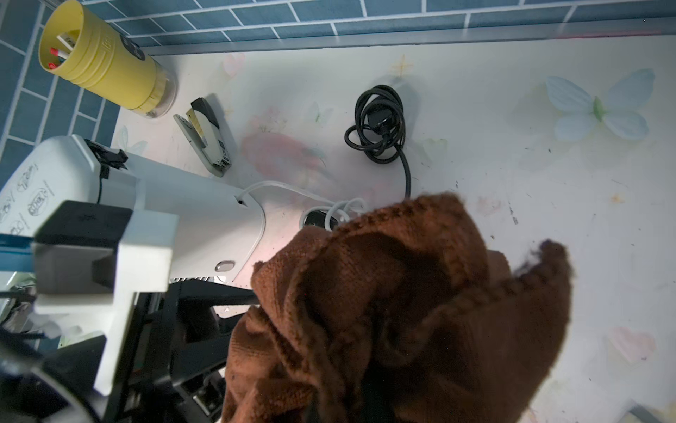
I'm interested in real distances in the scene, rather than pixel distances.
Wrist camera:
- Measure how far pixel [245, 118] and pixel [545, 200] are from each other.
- The distance is about 49 centimeters.
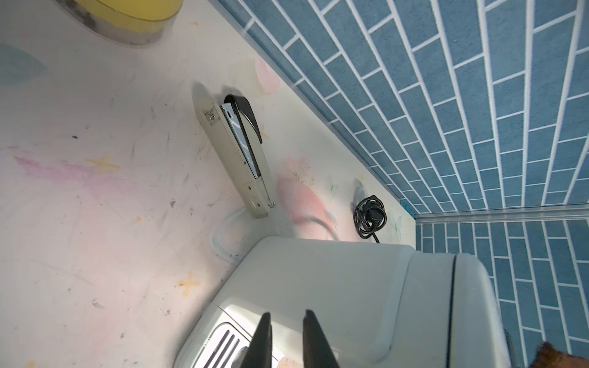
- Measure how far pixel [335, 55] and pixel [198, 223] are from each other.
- The distance is about 31 centimeters.
